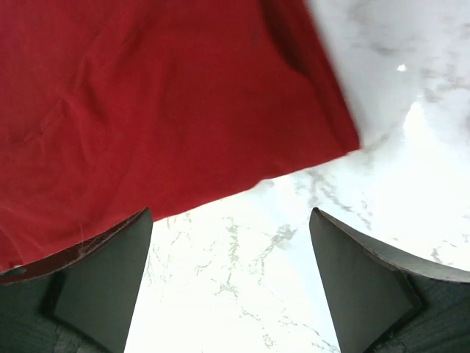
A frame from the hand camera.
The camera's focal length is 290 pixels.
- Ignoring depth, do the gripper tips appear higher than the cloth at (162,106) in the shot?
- no
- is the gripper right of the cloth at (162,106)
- yes
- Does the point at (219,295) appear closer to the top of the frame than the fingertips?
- no
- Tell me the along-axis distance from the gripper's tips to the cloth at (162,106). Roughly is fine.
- about 9 centimetres
